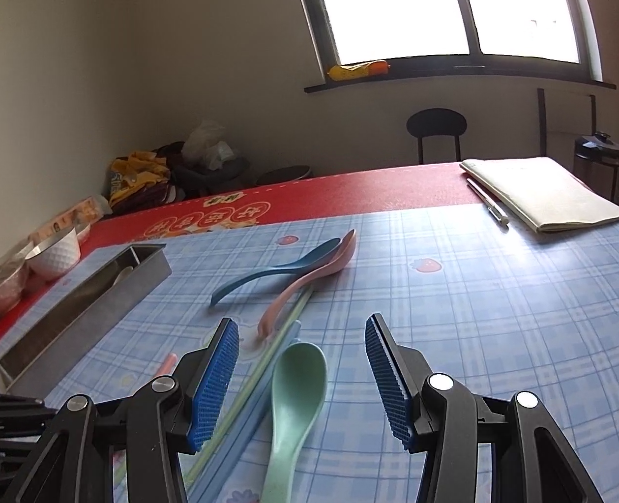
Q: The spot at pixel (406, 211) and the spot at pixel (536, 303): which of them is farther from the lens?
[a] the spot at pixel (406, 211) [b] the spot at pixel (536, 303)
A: a
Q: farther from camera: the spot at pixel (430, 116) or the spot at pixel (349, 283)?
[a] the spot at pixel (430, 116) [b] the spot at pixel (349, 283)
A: a
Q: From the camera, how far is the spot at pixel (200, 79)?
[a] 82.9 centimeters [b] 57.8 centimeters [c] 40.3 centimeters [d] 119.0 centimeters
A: d
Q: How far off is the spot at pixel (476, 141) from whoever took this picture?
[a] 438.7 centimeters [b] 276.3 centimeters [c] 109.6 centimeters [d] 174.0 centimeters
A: c
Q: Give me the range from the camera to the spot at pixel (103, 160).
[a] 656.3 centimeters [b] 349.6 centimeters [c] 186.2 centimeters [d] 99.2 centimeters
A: d
